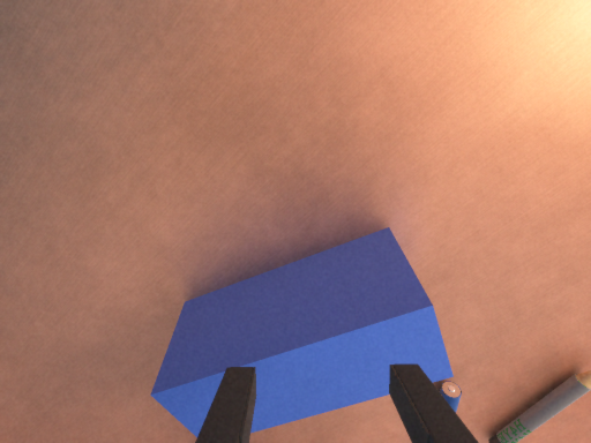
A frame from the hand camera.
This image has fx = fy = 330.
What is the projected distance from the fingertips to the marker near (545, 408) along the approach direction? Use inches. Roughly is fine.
5
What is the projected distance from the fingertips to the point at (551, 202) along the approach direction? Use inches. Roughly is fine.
3
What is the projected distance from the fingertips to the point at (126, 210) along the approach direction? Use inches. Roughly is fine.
3
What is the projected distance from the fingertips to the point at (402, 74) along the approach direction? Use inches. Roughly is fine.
2
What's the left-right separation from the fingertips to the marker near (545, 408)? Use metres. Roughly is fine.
right 0.20
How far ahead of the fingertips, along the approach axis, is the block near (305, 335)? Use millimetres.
36
